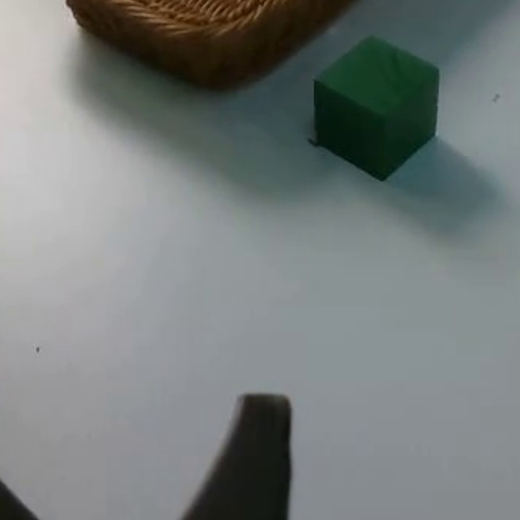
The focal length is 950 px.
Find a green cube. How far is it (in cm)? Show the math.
Position in the image: (375, 96)
Edge pixels: (345, 158), (407, 53)
Span in pixels = √((407 - 345)² + (158 - 53)²) = 122 px
Real span ≈ 6.7 cm
Depth = focal length · real span / span in pixels = 950 · 6.7 / 122 = 52.2 cm
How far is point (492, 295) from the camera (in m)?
0.477
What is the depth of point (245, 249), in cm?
50.7
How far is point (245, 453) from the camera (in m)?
0.099
